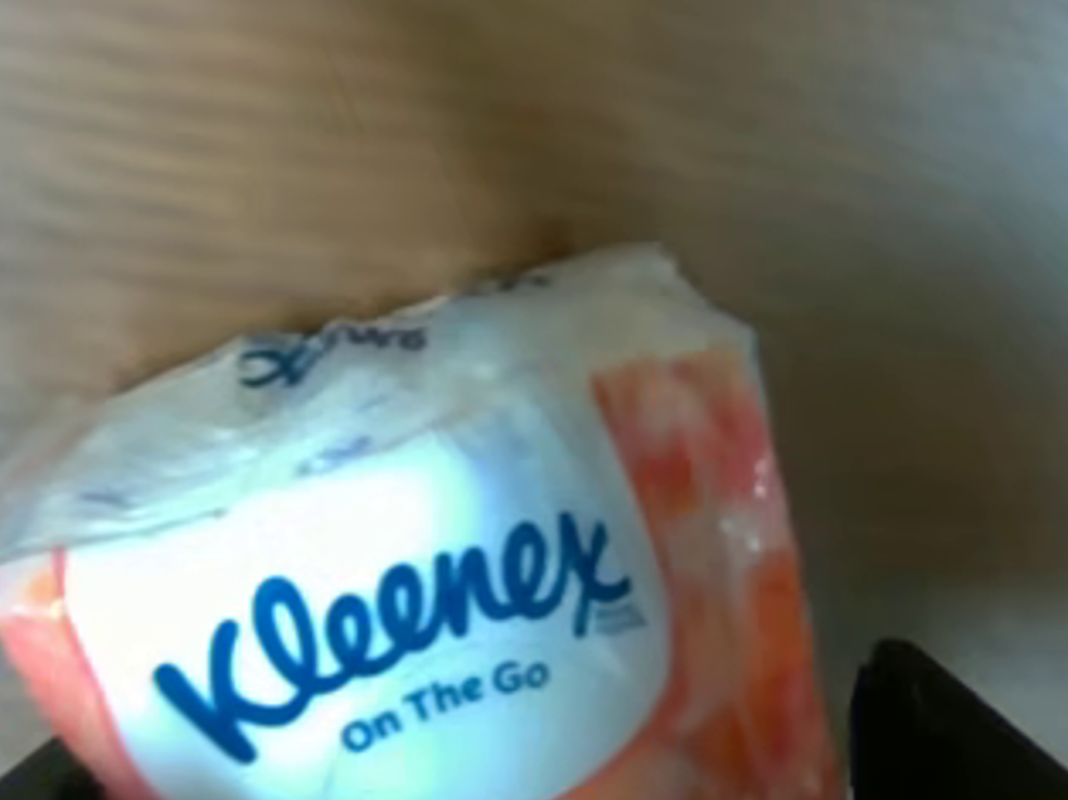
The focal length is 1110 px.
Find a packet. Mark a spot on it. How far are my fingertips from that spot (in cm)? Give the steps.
Where the fingertips would meet: at (531, 704), depth ≈ 9.5 cm
Packet: at (386, 594), depth ≈ 6.3 cm
Ahead = object depth - fingertip depth = 6.3 - 9.5 = -3.2 cm
Right of the fingertips ≈ -0.8 cm
Down from the fingertips ≈ -1.8 cm
Total distance = √(ahead² + right² + down²) = √((-3.2)² + (-0.8)² + (-1.8)²) = 3.8 cm
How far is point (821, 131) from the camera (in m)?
0.096
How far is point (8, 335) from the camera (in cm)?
8.4
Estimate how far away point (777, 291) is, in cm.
9.9
